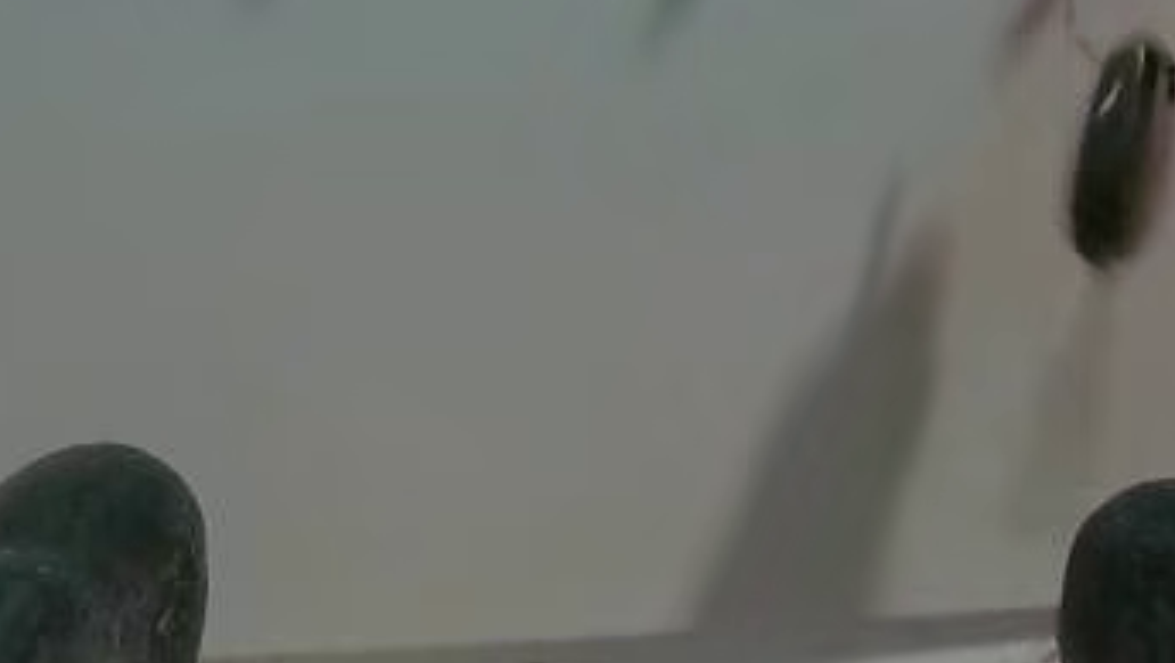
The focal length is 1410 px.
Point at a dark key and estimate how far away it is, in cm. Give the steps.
Pixel: (1118, 148)
Endpoints: (1095, 264), (1152, 38)
Span in pixels = sqrt((1152 - 1095)^2 + (264 - 38)^2) = 233 px
Physical span ≈ 4.1 cm
Depth = focal length * physical span / span in pixels = 1410 * 4.1 / 233 = 24.8 cm
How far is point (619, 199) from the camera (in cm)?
23.0
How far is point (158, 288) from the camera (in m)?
0.215
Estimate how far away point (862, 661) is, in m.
0.286
